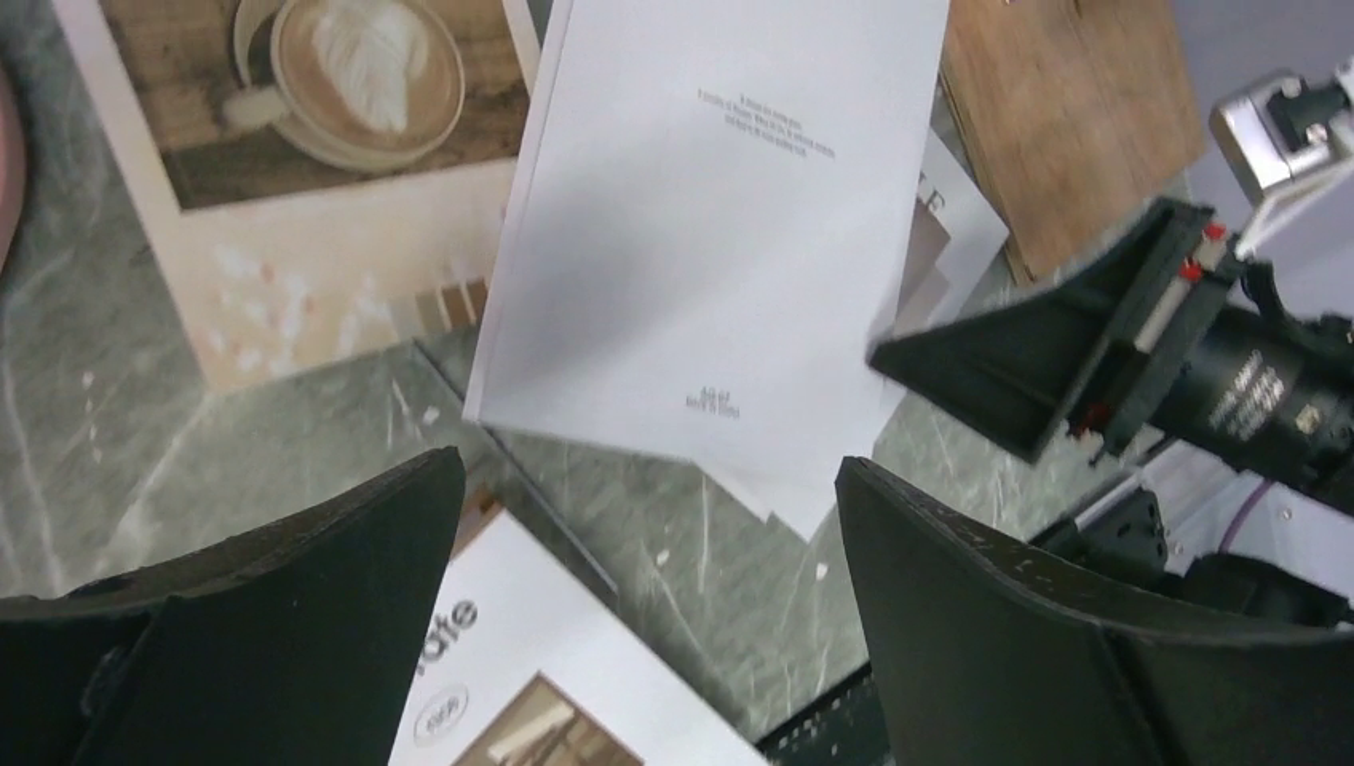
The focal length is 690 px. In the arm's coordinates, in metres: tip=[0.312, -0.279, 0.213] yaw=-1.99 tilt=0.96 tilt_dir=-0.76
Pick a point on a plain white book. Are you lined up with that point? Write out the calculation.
Plain white book: pixel (698, 272)
Where the gripper would land if it went straight down: (528, 434)
Offset right in the image ≈ 0.066 m
Offset up in the image ≈ 0.062 m
Image right, in the arm's axes = (cos(yaw), sin(yaw)) = (cos(-1.99), sin(-1.99)) = (-0.407, -0.913)
Image up, in the arm's axes = (-sin(yaw), cos(yaw)) = (0.913, -0.407)
Move = offset right · image right + offset up · image up = 0.066 · (-0.407, -0.913) + 0.062 · (0.913, -0.407) = (0.030, -0.085) m
New position = tip + move = (0.312, -0.279) + (0.030, -0.085) = (0.342, -0.364) m
Distance to move = √(0.030² + (-0.085)²) = 0.090 m
Lined up (within 0.02 m)? 0.090 ≥ 0.02, so no
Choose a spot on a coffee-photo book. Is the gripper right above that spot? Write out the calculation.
Coffee-photo book: pixel (312, 120)
Where the gripper would land if it went straight down: (528, 434)
Offset right in the image ≈ -0.071 m
Offset up in the image ≈ 0.111 m
Image right, in the arm's axes = (cos(yaw), sin(yaw)) = (cos(-1.99), sin(-1.99)) = (-0.407, -0.913)
Image up, in the arm's axes = (-sin(yaw), cos(yaw)) = (0.913, -0.407)
Move = offset right · image right + offset up · image up = -0.071 · (-0.407, -0.913) + 0.111 · (0.913, -0.407) = (0.130, 0.020) m
New position = tip + move = (0.312, -0.279) + (0.130, 0.020) = (0.442, -0.259) m
Distance to move = √(0.130² + 0.020²) = 0.132 m
Lined up (within 0.02 m)? 0.132 ≥ 0.02, so no
